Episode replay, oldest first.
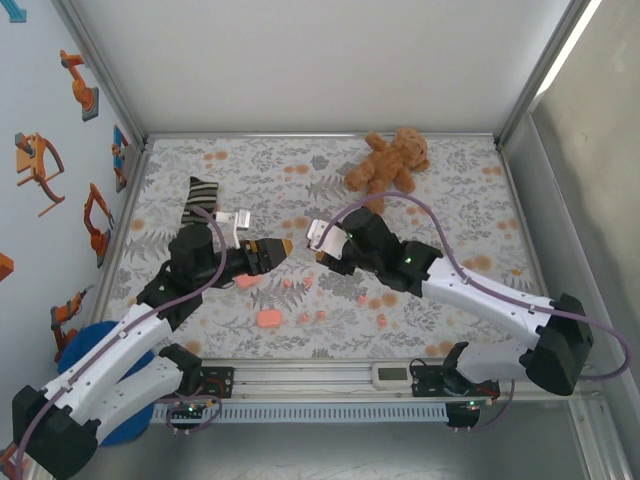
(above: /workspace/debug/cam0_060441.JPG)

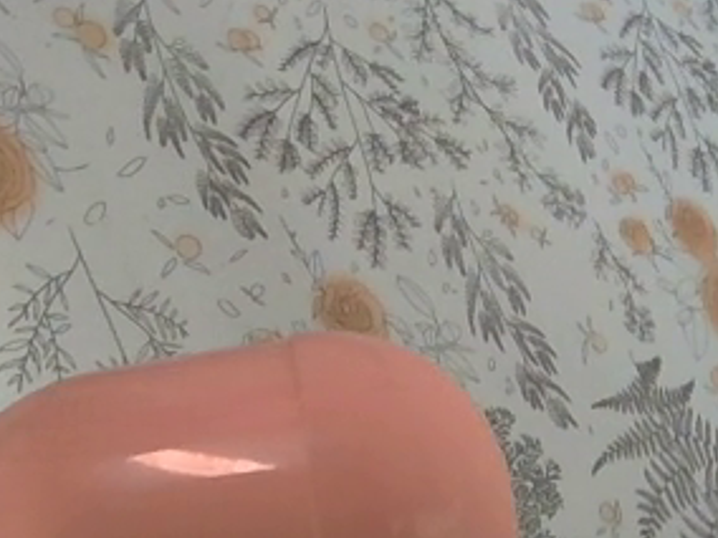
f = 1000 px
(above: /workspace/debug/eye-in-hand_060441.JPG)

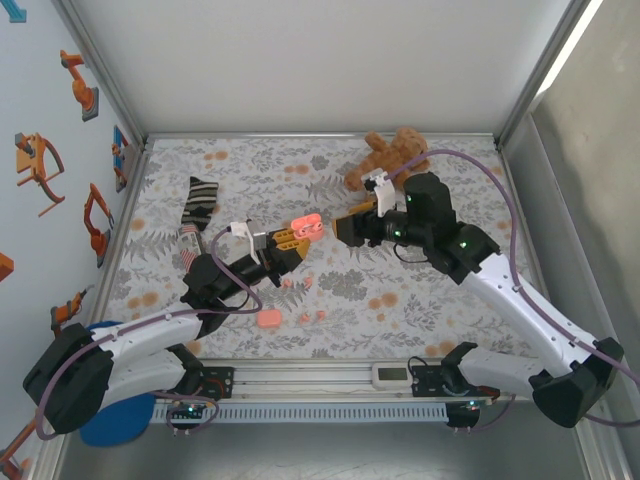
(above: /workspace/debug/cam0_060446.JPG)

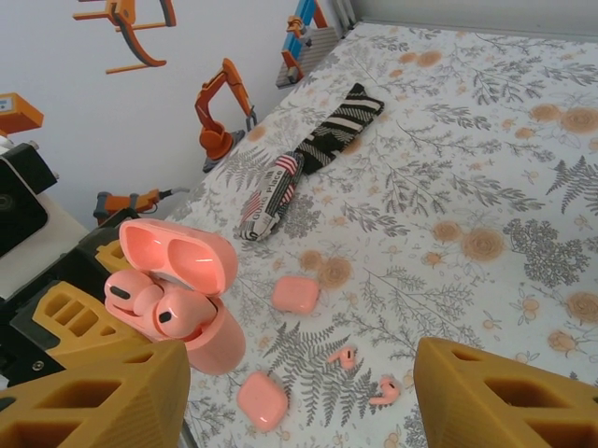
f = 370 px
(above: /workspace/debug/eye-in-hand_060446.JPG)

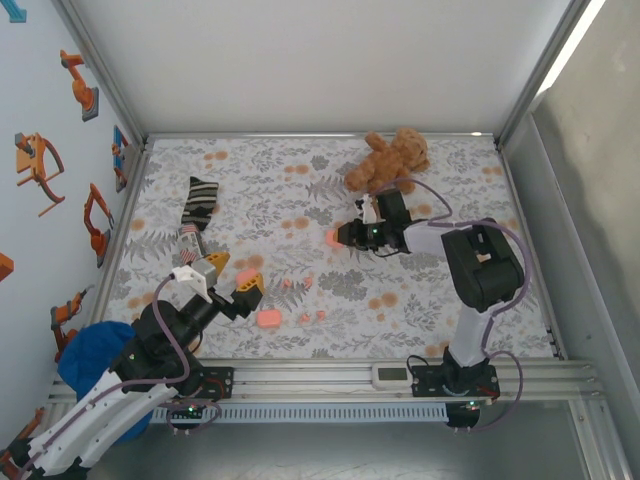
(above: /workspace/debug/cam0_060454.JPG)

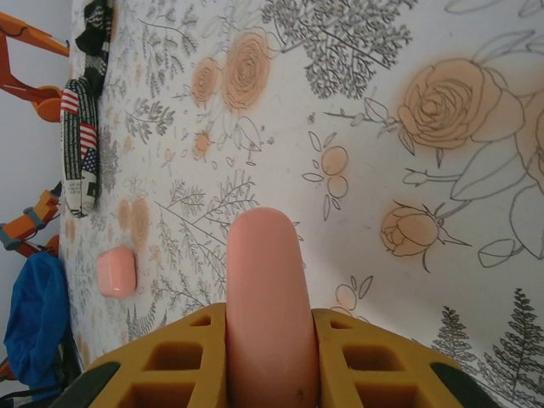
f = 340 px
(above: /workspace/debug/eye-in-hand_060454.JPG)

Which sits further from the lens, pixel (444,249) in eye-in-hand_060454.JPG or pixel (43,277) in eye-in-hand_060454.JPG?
pixel (43,277) in eye-in-hand_060454.JPG

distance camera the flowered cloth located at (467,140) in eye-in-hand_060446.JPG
48.3 cm

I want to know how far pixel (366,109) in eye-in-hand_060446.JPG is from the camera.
58.7 cm

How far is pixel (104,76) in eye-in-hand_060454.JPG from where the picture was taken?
36.7 cm

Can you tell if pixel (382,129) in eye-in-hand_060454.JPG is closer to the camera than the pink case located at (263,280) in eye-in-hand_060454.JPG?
no

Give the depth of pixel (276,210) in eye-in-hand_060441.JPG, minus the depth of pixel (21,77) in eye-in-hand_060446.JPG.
-16.9 cm

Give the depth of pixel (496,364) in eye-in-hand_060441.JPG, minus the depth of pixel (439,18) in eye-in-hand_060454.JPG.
29.2 cm

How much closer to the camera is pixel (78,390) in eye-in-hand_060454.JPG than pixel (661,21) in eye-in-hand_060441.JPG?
49.4 cm

